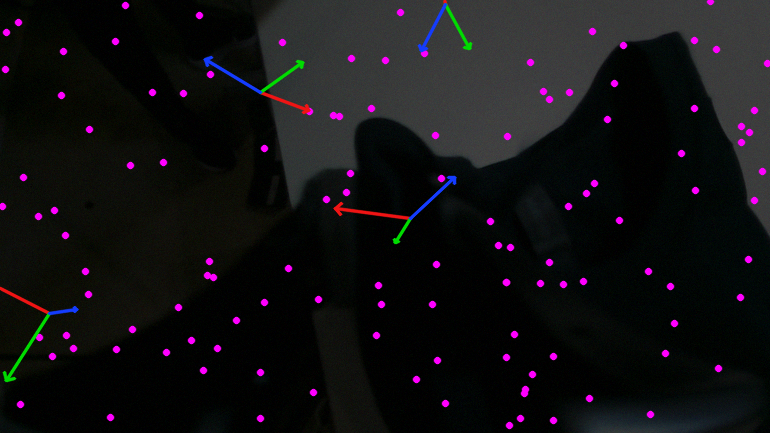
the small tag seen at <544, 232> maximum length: 2 inches
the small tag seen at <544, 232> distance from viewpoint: 7 inches
